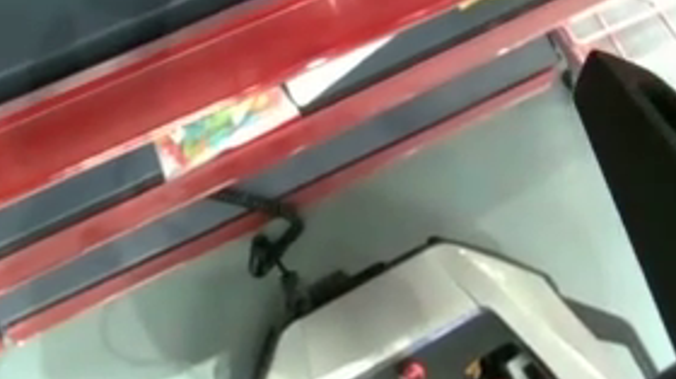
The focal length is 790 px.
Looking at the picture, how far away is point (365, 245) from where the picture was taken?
1.183m

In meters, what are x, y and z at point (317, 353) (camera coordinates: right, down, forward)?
(-0.029, 0.189, 0.948)

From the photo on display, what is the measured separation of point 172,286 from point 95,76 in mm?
907

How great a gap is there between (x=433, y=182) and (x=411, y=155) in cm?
5.2

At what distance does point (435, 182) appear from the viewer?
1.222 meters

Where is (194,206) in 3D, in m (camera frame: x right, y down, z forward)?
(-0.193, 0.023, 1.043)

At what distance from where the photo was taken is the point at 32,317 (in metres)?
0.996

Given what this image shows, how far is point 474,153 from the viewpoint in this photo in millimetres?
1244

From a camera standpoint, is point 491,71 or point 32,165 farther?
point 491,71

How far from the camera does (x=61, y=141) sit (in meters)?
0.243

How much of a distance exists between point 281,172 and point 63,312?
13.48 inches

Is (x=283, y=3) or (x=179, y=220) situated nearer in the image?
(x=283, y=3)

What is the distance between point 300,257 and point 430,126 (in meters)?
0.263

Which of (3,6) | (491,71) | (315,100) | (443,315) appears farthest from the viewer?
(491,71)

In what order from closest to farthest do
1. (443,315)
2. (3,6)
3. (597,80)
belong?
1. (597,80)
2. (3,6)
3. (443,315)

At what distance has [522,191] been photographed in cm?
126.8

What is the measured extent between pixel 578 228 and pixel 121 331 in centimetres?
70.6

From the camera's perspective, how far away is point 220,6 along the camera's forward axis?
0.808 feet

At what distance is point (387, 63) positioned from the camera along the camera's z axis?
704mm

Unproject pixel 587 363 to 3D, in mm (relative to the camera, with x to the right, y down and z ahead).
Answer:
(290, 204, 1025)

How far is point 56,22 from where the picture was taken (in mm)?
231

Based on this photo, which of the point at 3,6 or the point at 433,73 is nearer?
the point at 3,6

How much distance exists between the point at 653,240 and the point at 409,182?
1096mm
